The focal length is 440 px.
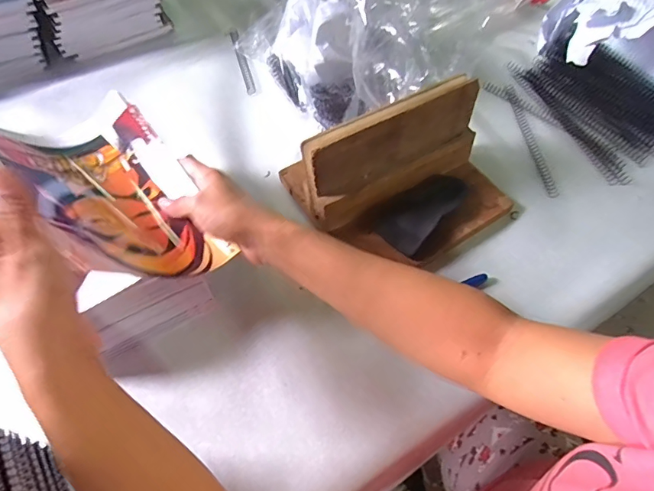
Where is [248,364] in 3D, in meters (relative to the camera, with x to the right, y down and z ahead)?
(-0.075, 0.115, 0.437)

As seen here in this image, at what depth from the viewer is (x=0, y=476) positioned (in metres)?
0.311

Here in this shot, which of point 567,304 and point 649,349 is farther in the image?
point 567,304

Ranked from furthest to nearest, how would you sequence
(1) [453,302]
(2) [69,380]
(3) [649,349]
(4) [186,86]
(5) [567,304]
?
1. (4) [186,86]
2. (5) [567,304]
3. (1) [453,302]
4. (2) [69,380]
5. (3) [649,349]

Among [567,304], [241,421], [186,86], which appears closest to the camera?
[241,421]

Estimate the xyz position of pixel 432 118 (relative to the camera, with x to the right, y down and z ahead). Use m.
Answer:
(0.112, -0.134, 0.459)

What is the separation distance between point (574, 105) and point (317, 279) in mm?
490

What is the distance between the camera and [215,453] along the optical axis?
39.4cm

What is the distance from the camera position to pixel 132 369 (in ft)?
1.440

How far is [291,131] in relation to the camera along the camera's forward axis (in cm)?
58.7

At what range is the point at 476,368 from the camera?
32.3 centimetres

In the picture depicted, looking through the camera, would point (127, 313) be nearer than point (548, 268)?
Yes

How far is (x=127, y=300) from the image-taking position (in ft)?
1.375

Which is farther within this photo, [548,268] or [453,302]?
[548,268]

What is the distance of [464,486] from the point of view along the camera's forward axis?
52.3 centimetres

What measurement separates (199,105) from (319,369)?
16.85 inches

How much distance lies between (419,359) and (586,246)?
0.280m

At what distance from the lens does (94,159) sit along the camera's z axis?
1.439 ft

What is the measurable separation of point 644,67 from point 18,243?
80.0 centimetres

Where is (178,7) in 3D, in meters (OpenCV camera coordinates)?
(-0.277, -0.449, 0.861)

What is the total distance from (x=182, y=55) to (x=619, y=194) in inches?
25.94

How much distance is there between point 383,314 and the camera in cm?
34.6

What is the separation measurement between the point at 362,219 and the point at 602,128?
1.247 ft
